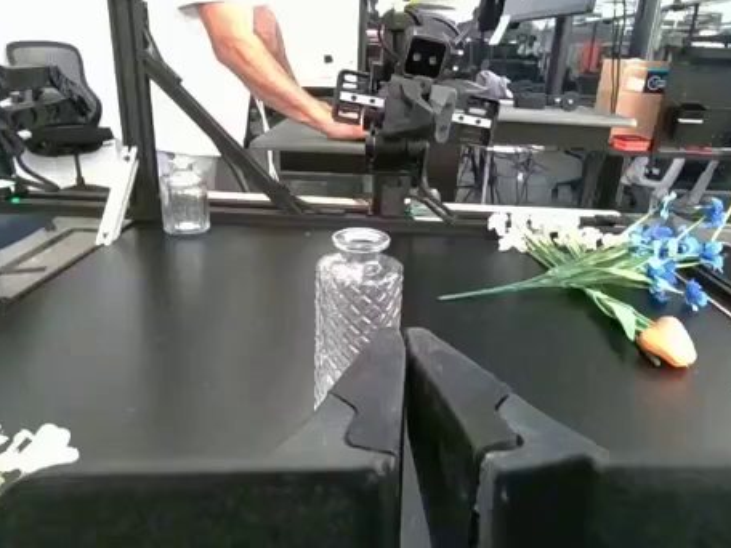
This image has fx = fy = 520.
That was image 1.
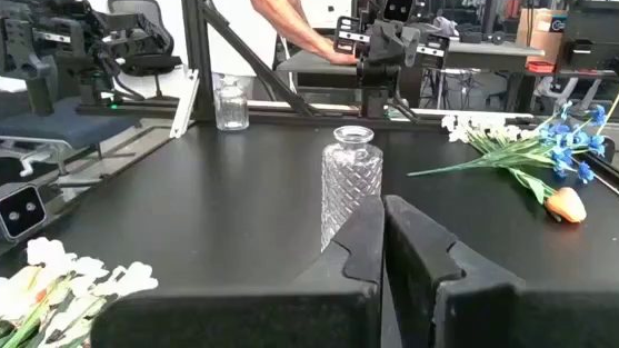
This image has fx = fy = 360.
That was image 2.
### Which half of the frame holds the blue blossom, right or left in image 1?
right

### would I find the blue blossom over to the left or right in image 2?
right

